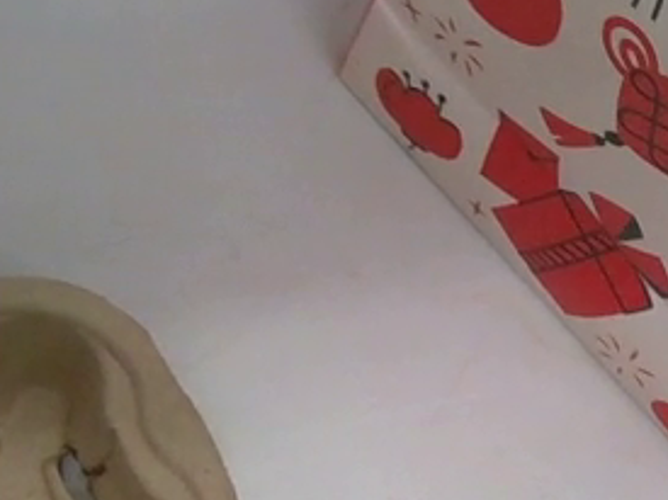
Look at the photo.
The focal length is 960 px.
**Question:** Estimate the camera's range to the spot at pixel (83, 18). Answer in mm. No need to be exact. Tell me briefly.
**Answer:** Somewhere near 326 millimetres.

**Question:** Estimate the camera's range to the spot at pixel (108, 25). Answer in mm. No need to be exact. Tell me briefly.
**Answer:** Somewhere near 327 millimetres.

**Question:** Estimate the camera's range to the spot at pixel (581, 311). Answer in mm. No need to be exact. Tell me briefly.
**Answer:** Somewhere near 317 millimetres.

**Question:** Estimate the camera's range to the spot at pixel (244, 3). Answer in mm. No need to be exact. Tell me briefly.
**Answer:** Somewhere near 341 millimetres.

